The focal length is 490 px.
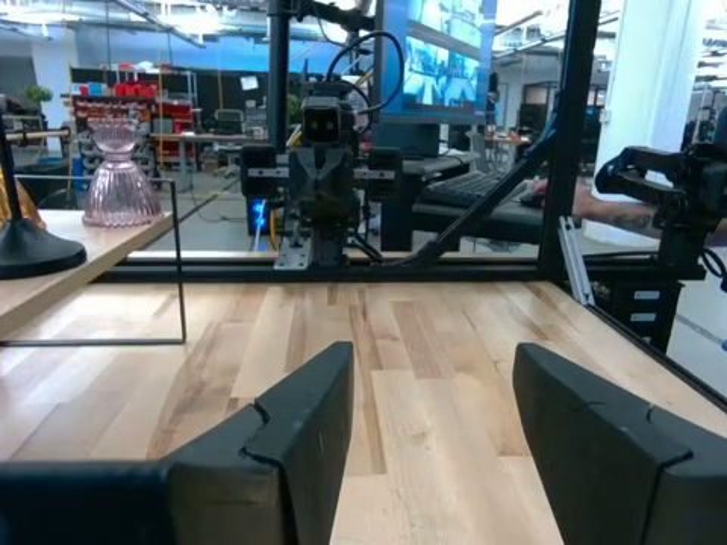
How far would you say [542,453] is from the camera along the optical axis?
0.09 meters

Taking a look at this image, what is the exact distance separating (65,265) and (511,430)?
0.37 meters

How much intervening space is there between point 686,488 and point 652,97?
3053 mm

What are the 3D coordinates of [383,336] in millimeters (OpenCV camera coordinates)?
(21, 63, 483)

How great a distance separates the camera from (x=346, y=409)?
92mm

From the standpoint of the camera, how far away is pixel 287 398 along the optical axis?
0.08 meters

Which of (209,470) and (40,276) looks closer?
(209,470)

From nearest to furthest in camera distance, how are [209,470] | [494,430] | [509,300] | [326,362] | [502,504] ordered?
1. [209,470]
2. [326,362]
3. [502,504]
4. [494,430]
5. [509,300]

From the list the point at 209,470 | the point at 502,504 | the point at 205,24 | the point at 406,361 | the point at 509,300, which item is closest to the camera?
the point at 209,470

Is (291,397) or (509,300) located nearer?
(291,397)

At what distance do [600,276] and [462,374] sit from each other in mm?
424

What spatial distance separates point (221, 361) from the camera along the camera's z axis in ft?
1.44

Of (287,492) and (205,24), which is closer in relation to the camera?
(287,492)

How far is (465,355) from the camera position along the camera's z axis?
0.45 metres

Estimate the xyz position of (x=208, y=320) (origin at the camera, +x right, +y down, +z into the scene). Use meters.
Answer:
(-0.156, 0.049, 0.506)

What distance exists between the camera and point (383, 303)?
54.6 cm

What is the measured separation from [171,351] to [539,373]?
0.42 m

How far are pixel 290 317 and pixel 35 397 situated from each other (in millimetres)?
223

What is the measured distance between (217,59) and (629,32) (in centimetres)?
268.9

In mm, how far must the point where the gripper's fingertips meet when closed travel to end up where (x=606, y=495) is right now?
46

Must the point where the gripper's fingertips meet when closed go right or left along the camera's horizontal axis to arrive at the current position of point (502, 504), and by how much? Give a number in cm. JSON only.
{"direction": "right", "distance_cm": 6.8}

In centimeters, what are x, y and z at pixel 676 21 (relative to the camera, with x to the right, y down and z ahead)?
(158.4, -126.9, 238.0)

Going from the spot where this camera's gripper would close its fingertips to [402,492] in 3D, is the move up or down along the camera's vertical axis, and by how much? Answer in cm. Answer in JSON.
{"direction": "down", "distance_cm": 11.8}

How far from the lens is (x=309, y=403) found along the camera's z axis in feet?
0.25

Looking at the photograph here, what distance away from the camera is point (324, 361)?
95 millimetres

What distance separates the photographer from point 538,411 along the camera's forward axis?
0.09 metres

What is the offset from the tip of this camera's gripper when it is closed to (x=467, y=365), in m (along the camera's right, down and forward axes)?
(0.077, 0.064, 0.326)
